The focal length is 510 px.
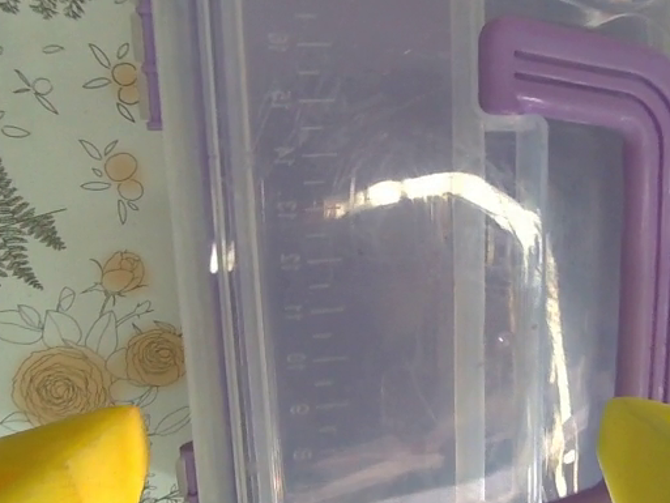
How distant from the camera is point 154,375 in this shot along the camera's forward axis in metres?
0.227

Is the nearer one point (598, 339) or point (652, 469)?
point (652, 469)

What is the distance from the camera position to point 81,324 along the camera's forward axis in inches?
8.66

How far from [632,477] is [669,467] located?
12mm

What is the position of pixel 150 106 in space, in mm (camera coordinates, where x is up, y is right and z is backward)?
(58, -73, -204)

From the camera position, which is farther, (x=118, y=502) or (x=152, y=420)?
(x=152, y=420)

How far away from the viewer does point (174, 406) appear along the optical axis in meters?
0.231

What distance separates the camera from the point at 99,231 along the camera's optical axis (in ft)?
0.703

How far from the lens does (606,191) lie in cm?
23.7

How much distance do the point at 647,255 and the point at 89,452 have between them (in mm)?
210

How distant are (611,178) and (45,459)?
0.246 meters

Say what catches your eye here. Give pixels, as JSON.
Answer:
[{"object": "lid", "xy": [372, 254]}]

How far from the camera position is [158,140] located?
211mm

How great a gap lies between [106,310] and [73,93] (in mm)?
89

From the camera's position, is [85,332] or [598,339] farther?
[598,339]

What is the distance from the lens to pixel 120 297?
0.219 metres

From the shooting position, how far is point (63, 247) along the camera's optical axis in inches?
8.42

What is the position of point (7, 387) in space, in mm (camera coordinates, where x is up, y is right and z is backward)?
(-57, -138, -222)
